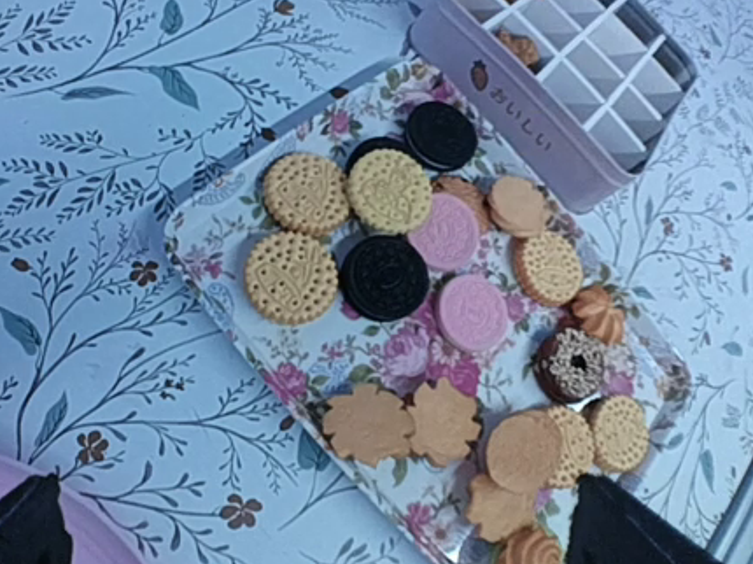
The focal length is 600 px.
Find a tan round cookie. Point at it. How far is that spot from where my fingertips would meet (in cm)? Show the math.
Where the fingertips would meet: at (317, 517), depth: about 9.4 cm
Tan round cookie: at (291, 270), depth: about 29.6 cm
Forward = object depth - fingertip depth = 29.6 - 9.4 = 20.2 cm
Right of the fingertips: about -1.2 cm
Down from the fingertips: about -2.4 cm
Straight-line distance = sqrt(forward^2 + right^2 + down^2) = sqrt(20.2^2 + (-1.2)^2 + (-2.4)^2) = 20.4 cm
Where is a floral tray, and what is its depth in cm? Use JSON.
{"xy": [310, 363], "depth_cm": 29.1}
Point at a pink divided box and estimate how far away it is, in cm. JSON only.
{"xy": [587, 116], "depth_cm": 35.4}
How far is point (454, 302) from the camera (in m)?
0.32
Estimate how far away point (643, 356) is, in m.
0.35
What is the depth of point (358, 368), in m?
0.30
